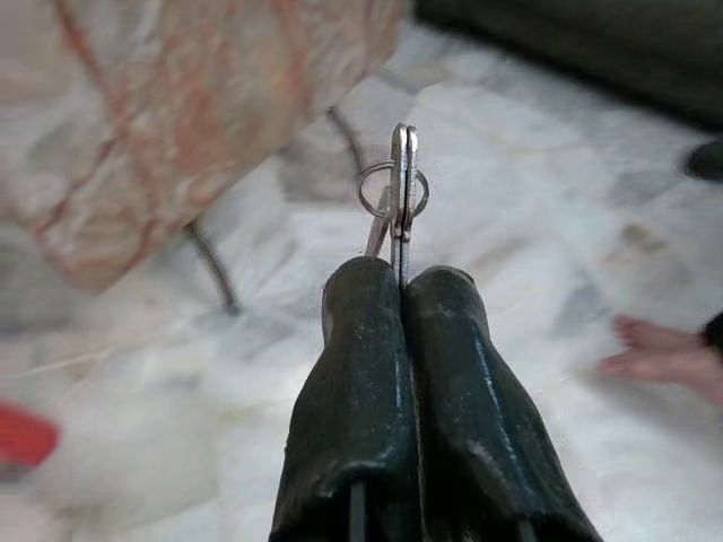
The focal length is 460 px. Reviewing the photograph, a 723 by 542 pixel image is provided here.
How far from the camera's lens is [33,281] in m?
0.899

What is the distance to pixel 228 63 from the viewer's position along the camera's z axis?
63.5 cm

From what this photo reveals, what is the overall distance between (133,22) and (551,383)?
34.10 inches

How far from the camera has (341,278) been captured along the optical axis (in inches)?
3.51

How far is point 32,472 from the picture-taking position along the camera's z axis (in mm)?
738

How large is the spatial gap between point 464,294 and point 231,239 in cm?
96.3

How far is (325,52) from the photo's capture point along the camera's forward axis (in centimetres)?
82.8

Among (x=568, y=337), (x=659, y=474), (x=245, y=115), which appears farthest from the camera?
(x=568, y=337)

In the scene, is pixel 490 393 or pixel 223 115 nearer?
pixel 490 393

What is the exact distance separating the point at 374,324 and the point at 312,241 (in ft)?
3.130

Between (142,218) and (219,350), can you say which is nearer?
(142,218)

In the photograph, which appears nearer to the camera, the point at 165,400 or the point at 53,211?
the point at 53,211

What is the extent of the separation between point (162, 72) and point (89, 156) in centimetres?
13.3

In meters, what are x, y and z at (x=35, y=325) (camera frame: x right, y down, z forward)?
(-0.617, 0.097, 0.854)

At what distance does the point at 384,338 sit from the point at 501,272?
99.1 centimetres

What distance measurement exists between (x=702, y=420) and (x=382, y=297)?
1.056 m

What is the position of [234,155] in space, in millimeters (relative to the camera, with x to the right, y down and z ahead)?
(-211, -192, 739)

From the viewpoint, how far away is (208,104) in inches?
25.18

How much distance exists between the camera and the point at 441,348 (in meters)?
0.069

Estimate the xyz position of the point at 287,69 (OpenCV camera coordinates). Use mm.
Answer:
(-128, -340, 757)

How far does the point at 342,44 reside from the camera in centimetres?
86.3

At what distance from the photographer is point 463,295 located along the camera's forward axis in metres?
0.083

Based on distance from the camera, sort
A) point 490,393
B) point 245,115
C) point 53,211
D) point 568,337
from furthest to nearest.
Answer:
point 568,337 → point 245,115 → point 53,211 → point 490,393
